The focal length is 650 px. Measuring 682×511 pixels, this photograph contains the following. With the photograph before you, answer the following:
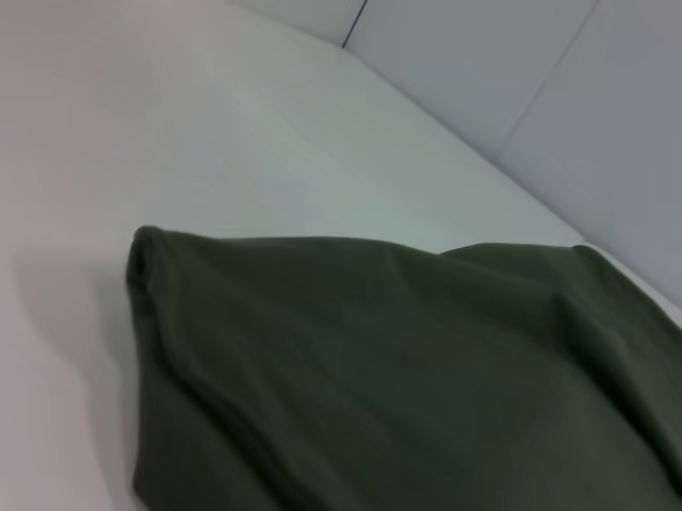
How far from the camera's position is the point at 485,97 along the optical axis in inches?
40.06

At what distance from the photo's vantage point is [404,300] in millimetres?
394

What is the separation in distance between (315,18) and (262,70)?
42.1 cm

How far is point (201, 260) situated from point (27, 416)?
0.424 feet

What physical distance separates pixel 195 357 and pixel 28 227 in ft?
0.33

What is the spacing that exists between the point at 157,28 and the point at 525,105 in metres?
0.55

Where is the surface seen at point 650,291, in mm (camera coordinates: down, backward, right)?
(39, -808, 390)

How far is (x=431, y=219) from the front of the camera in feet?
1.98

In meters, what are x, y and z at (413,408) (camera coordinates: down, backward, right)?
(0.071, -0.312, 0.038)

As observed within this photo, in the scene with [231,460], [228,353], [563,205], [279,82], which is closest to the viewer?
[231,460]

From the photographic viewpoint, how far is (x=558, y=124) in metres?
0.94

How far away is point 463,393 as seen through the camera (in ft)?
1.14

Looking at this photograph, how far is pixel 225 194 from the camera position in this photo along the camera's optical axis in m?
0.42

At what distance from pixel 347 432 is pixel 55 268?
5.59 inches

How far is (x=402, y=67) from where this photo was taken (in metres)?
1.12

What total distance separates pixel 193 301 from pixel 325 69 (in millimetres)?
727

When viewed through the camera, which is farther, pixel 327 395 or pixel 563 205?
pixel 563 205

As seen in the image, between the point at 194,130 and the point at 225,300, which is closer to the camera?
the point at 225,300

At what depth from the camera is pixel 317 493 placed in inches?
9.29

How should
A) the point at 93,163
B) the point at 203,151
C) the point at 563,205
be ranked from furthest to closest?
1. the point at 563,205
2. the point at 203,151
3. the point at 93,163

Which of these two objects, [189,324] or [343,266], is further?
[343,266]

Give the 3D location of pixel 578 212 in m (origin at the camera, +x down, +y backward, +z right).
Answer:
(-0.067, -0.912, 0.341)

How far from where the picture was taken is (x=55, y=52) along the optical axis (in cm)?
48.9
